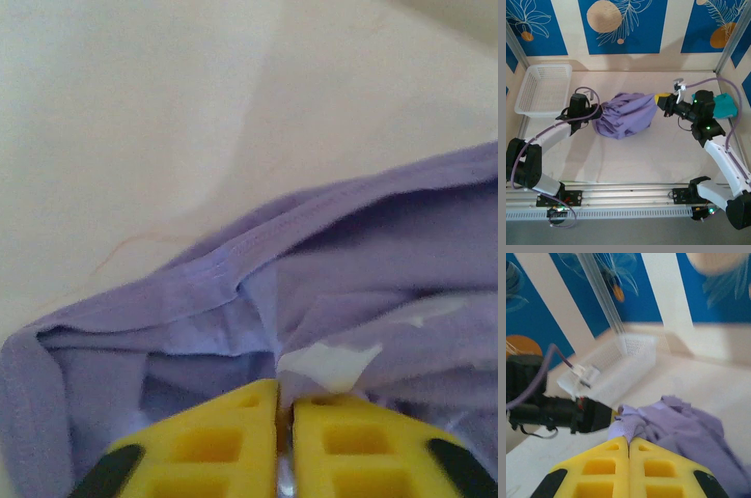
What planar move lines the claw up with the white label seen at (329, 363), no forward motion in centimetres?
Answer:
0.9 cm right; 1.2 cm up.
